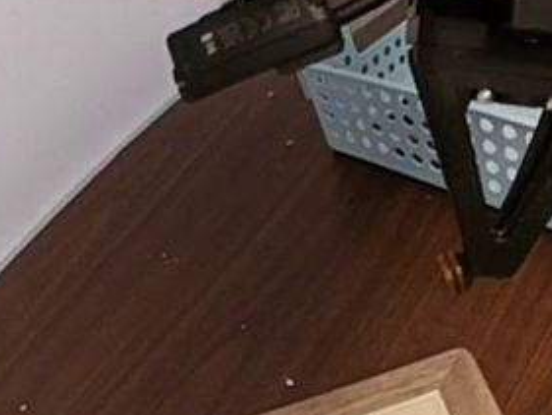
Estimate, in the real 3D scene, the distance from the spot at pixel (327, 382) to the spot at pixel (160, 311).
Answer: 13.1 cm.
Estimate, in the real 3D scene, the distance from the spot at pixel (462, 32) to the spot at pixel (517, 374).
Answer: 20.3 cm.
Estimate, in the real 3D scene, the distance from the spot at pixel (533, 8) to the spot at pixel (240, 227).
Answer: 32.7 cm.
